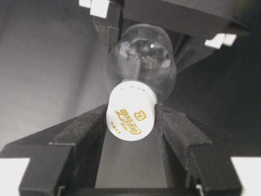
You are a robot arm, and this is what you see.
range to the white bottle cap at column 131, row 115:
0.157m.
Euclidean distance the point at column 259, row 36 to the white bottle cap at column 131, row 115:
0.243m.
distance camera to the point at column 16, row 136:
0.426m.
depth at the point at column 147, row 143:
0.400m.
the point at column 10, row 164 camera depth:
0.080m.
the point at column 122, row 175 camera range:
0.428m.
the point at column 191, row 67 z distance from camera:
0.347m.
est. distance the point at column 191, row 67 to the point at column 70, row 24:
0.168m.
